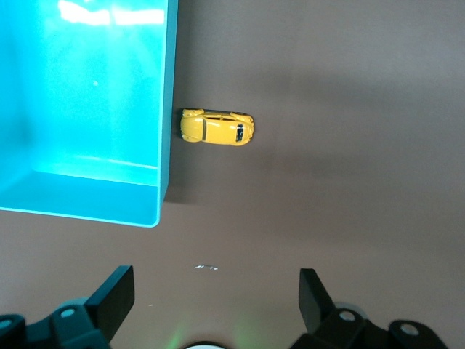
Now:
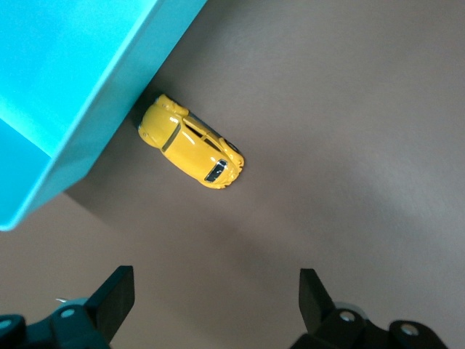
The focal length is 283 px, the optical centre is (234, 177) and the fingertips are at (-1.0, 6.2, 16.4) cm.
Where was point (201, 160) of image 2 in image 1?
[228, 131]
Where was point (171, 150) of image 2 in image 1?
[208, 136]
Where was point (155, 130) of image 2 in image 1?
[192, 131]
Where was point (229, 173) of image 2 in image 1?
[247, 129]
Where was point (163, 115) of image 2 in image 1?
[191, 120]
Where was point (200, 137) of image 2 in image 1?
[219, 119]
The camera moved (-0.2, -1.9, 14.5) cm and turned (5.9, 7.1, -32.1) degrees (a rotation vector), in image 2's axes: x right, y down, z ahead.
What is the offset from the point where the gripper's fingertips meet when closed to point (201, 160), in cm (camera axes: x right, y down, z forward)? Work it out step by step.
Match in image 1: (228, 131)
Lens distortion: small, but the point shifts too little to triangulate reliably
Estimated depth ≈ 26.1 cm
Right of the camera = (x - centre x) × depth / focal length = (201 - 234) × 26.1 / 283 = -3.0 cm
Down from the camera = (y - centre y) × depth / focal length = (160 - 177) × 26.1 / 283 = -1.6 cm
From the fingertips = (right, down, depth) - fingertips = (-3.0, -1.6, 26.1) - (-1.0, 6.2, 16.4) = (-2.0, -7.8, 9.7) cm
Between the fingers? no
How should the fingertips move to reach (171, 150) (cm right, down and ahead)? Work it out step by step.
Match in image 1: (208, 136)
Lens distortion: small
With the camera's turn undone = (208, 136) rotated by (-5.9, -7.1, 32.1) degrees = (192, 146)
Parallax in x = 192 - 171 = 21 px
Pixels from centre = 192 - 234 = -42 px
Depth = (focal length × move right - pixels from centre × move ahead) / parallax = (283 × (-0.2) - (-42) × 14.5) / 21 = (-56.6 - (-609)) / 21 = 552.4 / 21 = 26.3 cm
Right of the camera = (x - centre x) × depth / focal length = (171 - 234) × 26.3 / 283 = -5.9 cm
Down from the camera = (y - centre y) × depth / focal length = (150 - 177) × 26.3 / 283 = -2.5 cm
From the fingertips = (right, down, depth) - fingertips = (-5.9, -2.5, 26.3) - (-1.0, 6.2, 16.4) = (-4.9, -8.7, 9.9) cm
Between the fingers? no
